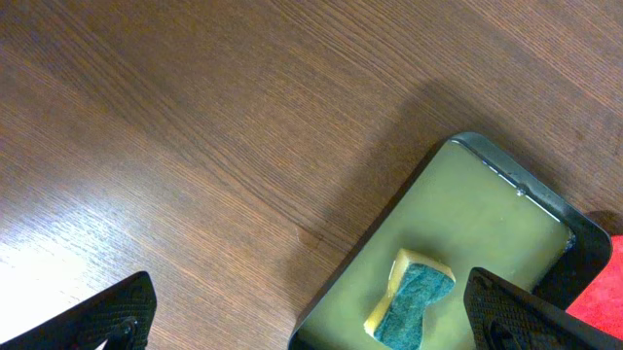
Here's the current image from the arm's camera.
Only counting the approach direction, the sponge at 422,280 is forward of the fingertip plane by 15.1cm.
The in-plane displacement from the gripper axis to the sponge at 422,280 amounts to 10.3cm right and 14.5cm down.
